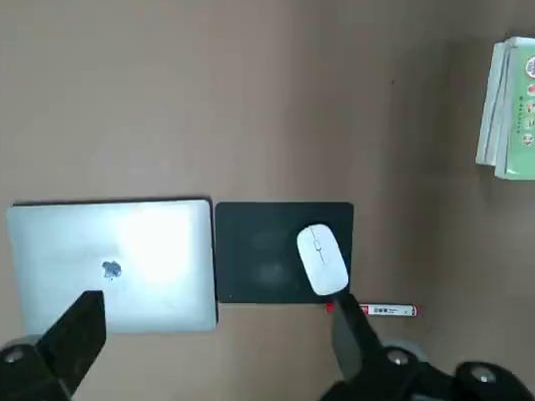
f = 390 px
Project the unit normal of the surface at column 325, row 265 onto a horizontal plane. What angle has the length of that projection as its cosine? 87 deg
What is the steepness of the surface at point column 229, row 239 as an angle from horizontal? 1 deg
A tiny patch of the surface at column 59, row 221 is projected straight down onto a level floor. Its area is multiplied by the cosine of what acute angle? 1 deg
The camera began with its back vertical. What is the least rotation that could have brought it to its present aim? 76 deg
